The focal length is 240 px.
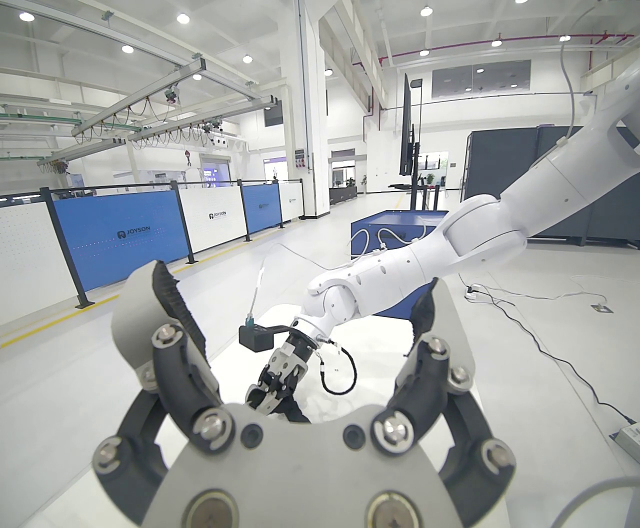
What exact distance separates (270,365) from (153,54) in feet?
17.900

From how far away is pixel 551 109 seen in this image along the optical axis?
4.746 m

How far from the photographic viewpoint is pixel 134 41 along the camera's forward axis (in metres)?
3.285

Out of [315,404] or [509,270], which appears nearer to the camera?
[315,404]

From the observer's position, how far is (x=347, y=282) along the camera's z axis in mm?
421

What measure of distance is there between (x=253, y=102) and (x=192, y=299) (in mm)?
4657

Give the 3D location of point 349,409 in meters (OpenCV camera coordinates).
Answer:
(0.083, 0.270, 0.448)

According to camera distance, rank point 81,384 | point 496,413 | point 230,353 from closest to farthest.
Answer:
point 230,353
point 496,413
point 81,384

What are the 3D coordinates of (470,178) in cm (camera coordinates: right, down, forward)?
(222.7, -121.1, 313.3)

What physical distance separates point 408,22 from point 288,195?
4340mm

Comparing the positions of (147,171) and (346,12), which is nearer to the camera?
(346,12)

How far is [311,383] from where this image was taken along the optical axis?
518 millimetres

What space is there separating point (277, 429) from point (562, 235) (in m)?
4.578

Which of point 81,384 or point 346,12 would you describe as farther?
point 346,12

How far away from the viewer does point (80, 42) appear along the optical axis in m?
3.343

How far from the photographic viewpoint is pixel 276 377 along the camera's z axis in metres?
0.417

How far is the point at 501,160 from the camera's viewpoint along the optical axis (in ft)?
9.564

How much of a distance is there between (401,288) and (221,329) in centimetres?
171.6

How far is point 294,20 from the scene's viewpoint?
410.3cm

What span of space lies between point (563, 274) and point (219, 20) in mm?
6341

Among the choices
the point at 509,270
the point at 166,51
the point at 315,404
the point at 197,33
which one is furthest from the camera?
the point at 197,33

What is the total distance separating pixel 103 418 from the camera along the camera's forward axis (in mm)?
1122

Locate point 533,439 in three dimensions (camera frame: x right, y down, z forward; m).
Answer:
(0.929, 0.700, 0.881)
